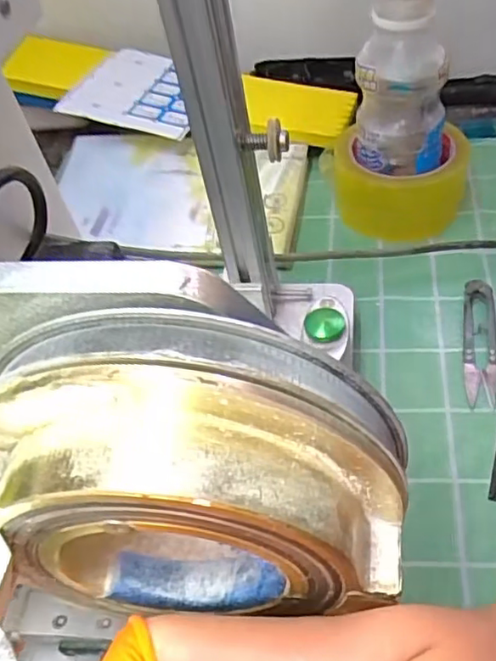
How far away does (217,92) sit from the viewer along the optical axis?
285 millimetres

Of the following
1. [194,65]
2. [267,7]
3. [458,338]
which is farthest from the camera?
[267,7]

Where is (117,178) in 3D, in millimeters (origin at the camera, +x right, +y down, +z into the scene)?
(-104, -123, 528)

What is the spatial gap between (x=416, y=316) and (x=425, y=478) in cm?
12.5

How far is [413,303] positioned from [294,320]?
0.287 ft

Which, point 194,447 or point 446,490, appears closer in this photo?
point 194,447

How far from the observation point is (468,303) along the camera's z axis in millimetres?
395

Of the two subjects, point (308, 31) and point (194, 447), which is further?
point (308, 31)

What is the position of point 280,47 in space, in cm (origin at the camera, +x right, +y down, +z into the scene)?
(3.7, -28.2, 63.0)

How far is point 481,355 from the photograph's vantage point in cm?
36.8

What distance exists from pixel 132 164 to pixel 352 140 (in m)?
0.19

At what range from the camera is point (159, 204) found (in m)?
0.51

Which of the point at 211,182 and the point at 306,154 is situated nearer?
the point at 211,182

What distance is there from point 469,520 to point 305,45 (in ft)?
1.65

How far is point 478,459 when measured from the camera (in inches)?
12.59

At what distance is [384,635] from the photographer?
141mm

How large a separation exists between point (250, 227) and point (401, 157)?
15.5cm

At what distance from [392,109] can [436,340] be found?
0.513 feet

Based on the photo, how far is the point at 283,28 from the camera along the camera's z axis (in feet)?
1.97

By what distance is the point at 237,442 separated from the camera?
13.4 cm

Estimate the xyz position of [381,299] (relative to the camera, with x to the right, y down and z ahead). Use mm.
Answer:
(94, -21, 414)

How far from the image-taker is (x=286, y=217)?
0.47m

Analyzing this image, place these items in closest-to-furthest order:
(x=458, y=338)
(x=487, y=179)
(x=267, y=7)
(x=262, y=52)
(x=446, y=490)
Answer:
(x=446, y=490), (x=458, y=338), (x=487, y=179), (x=267, y=7), (x=262, y=52)
